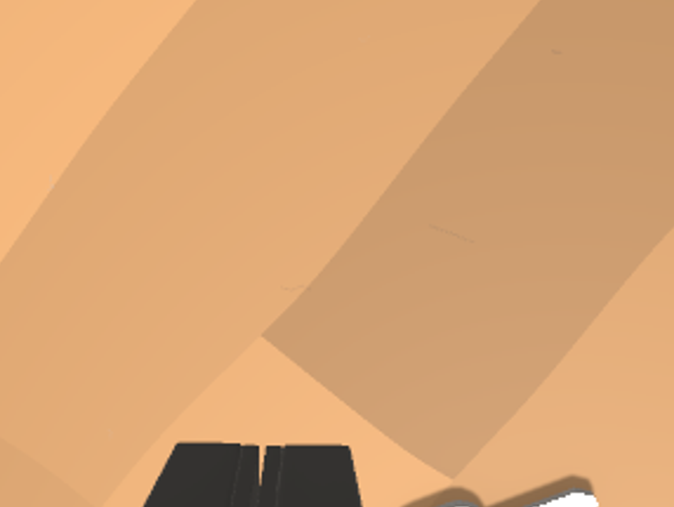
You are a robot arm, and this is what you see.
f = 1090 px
The camera is separated from point (x=307, y=321) by 0.222 metres.
The camera is separated from point (x=17, y=8) by 0.204 metres.
The camera is separated from point (x=161, y=298) by 0.221 metres.
The camera is separated from point (x=95, y=265) by 0.219 metres.
